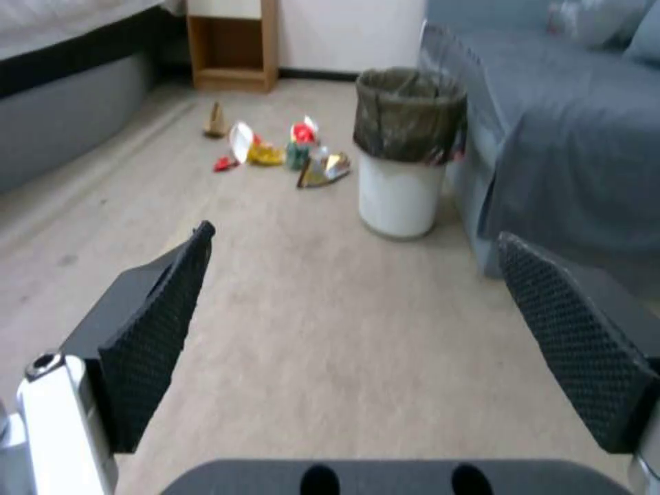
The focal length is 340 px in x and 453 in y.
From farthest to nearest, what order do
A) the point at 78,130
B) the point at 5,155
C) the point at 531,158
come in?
the point at 78,130 > the point at 5,155 > the point at 531,158

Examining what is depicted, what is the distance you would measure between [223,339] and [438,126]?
52.5cm

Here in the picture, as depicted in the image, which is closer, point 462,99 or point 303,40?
point 462,99

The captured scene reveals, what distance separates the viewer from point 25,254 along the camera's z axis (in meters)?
0.71

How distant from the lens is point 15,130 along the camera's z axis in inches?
35.55

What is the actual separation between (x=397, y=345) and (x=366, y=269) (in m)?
0.18

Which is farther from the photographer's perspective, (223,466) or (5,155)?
(5,155)

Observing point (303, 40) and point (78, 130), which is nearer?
point (78, 130)

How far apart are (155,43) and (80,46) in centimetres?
45.0

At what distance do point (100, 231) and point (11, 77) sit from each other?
0.43m

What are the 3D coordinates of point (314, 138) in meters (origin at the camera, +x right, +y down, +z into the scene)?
(-0.061, -0.298, 1.223)

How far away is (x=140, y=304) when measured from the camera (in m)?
0.08

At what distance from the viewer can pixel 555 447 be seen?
17.88 inches

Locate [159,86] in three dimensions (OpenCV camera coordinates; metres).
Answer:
(-0.897, -0.628, 1.734)

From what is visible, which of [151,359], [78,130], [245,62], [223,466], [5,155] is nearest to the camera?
[223,466]

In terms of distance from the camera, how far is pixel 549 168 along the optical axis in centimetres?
56.7

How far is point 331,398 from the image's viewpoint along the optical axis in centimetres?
50.2

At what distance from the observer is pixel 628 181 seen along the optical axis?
564mm

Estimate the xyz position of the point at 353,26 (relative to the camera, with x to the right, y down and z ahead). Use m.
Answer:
(0.122, -0.926, 1.862)

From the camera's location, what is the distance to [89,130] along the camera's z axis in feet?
3.70

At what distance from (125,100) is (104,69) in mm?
138

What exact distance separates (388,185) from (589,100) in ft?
1.26

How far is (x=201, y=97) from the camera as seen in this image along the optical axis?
1.63 meters
